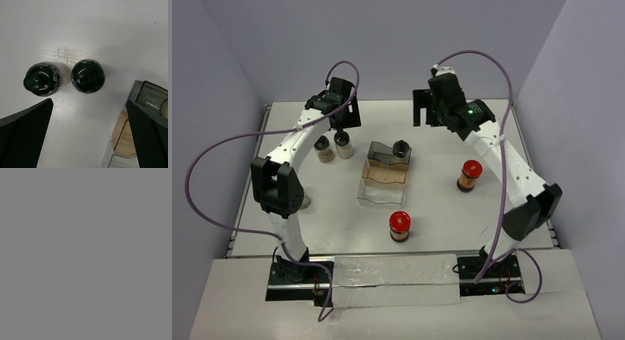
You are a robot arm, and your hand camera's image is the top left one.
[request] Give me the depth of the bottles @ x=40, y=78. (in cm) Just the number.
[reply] 20.6
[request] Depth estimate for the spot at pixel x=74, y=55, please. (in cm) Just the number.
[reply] 32.4
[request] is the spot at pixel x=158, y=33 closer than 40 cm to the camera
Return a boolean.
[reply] True
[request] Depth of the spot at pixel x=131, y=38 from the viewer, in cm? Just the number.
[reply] 30.9
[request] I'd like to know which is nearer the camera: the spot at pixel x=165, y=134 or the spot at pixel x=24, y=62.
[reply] spot at pixel x=165, y=134
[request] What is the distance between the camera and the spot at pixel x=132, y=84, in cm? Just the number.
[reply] 32.3
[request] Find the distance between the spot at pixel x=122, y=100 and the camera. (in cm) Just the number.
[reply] 33.0
